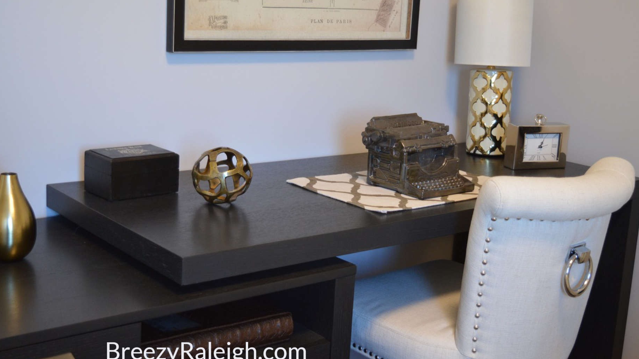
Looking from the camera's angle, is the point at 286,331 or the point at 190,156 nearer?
the point at 286,331

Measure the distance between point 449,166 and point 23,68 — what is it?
0.96 meters

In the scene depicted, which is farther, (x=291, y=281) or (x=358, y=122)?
(x=358, y=122)

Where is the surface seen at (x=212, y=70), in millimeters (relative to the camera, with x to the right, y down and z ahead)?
(-264, -269, 1694)

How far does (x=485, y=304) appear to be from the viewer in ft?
4.27

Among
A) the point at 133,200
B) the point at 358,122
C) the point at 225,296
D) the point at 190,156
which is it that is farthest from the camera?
the point at 358,122

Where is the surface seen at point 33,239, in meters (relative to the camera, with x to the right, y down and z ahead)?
(-0.51, 0.11, 1.23)

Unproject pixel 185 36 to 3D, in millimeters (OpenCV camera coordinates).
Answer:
(-311, -331, 1596)

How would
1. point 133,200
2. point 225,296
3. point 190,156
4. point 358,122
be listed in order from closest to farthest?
point 225,296
point 133,200
point 190,156
point 358,122

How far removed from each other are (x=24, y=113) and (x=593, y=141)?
161cm

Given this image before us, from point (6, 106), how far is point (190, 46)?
0.43m

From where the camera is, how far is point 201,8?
1607 millimetres

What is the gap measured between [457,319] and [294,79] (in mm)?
812

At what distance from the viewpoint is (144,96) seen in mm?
1597

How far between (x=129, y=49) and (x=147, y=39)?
49 mm

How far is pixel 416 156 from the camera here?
1.57m

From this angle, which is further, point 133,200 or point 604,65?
point 604,65

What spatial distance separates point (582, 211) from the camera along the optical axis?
1247mm

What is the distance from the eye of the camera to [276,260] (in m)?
1.18

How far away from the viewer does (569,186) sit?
1.24 meters

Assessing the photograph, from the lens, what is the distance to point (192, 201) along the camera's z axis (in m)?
1.43

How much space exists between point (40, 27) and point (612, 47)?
5.16 ft

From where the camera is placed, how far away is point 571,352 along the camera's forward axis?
2.11 meters
